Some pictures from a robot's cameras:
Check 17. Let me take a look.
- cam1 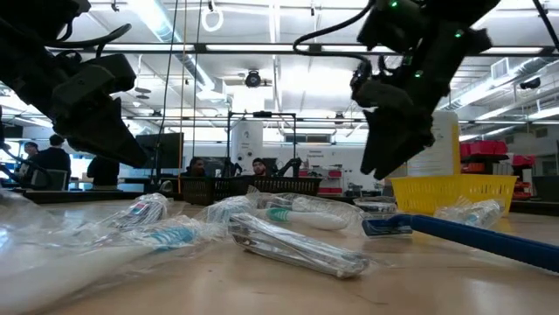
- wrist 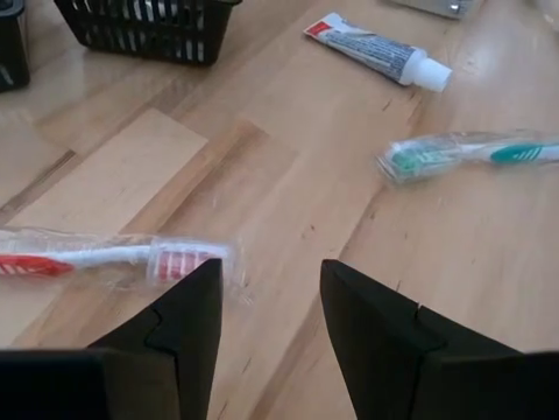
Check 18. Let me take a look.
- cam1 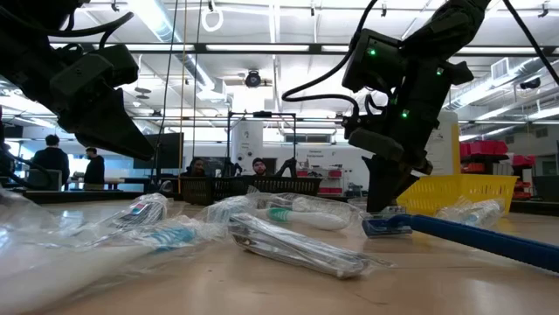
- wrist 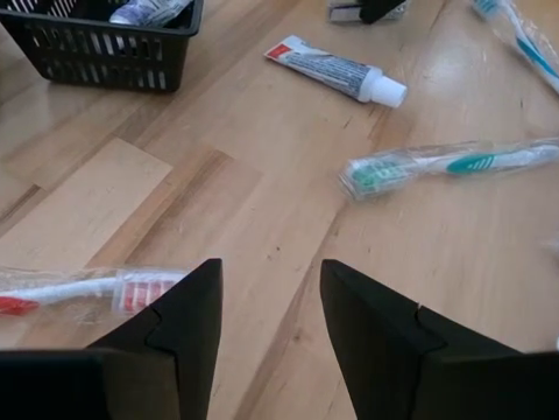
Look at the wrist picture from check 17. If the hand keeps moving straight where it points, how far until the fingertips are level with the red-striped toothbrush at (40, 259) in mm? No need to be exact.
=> 42
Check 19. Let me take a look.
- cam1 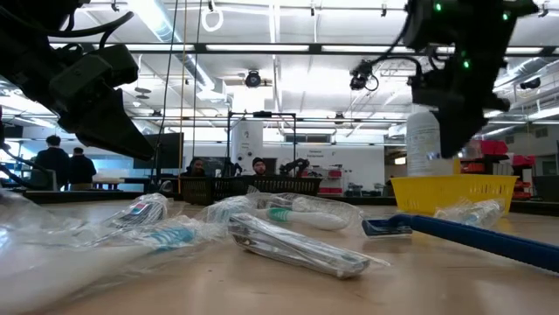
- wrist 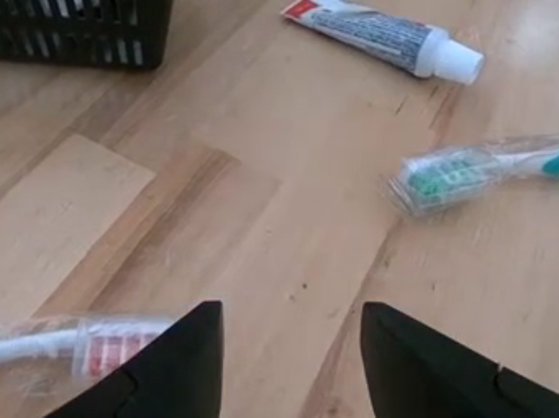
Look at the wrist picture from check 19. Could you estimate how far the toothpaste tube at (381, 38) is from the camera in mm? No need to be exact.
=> 258
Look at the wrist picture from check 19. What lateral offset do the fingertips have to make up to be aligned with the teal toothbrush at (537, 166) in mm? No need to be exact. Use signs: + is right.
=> 115
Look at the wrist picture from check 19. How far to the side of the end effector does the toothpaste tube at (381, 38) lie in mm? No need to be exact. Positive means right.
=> 55
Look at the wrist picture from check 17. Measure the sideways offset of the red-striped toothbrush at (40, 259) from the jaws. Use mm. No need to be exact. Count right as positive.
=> -92
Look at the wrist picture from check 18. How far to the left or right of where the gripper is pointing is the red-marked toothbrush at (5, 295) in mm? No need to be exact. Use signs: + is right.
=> -107
